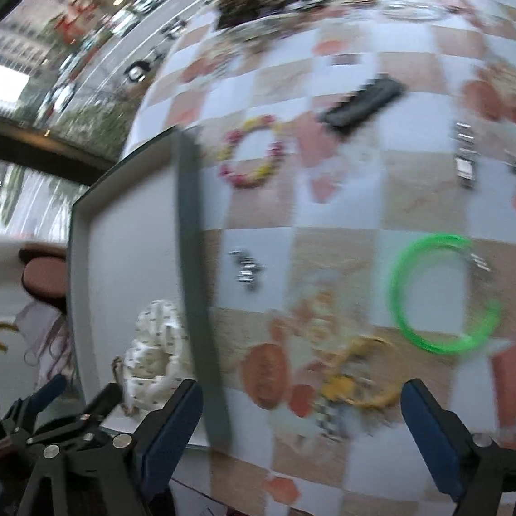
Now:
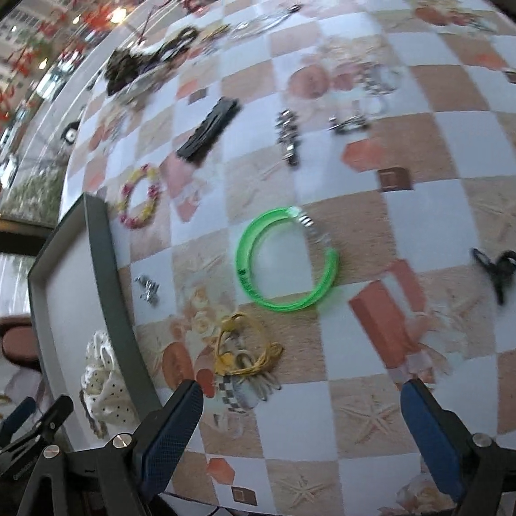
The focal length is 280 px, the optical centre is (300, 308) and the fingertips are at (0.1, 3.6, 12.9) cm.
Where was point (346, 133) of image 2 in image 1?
out of view
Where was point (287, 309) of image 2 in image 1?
[434, 349]
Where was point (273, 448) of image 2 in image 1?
[358, 482]
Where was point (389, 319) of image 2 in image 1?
out of view
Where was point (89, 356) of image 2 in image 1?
[142, 329]
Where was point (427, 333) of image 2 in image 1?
out of view
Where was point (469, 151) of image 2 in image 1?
out of view
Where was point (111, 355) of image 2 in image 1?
[177, 337]
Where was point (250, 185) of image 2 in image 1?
[412, 190]
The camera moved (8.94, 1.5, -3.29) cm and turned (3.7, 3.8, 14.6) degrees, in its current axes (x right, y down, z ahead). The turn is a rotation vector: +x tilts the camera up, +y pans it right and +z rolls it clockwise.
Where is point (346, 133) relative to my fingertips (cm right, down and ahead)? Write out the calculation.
Same point in image 1: out of view, so can't triangulate
Depth ≈ 19.5 cm
Right of the camera ≈ 3.7 cm
Down from the camera ≈ -14.4 cm
Offset = (right, down, depth) - fingertips = (3.7, -14.4, 19.5) - (0.1, 3.6, 12.9) = (3.6, -18.0, 6.6) cm
If I closed now, would that point be between the fingertips? no
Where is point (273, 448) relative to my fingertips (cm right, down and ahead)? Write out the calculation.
Same point in image 1: (358, 482)
Lens distortion: too large to triangulate
Depth ≈ 21.1 cm
Right of the camera ≈ -2.3 cm
Down from the camera ≈ 11.6 cm
Offset = (right, down, depth) - fingertips = (-2.3, 11.6, 21.1) - (0.1, 3.6, 12.9) = (-2.4, 8.0, 8.2) cm
If I closed now, would that point be between the fingertips? no
